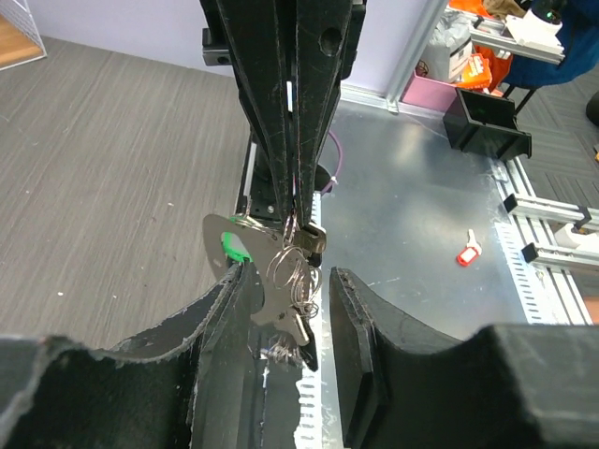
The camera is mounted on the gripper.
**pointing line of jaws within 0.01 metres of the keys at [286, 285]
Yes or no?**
No.

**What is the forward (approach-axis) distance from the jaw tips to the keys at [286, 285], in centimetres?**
About 0.9 centimetres.

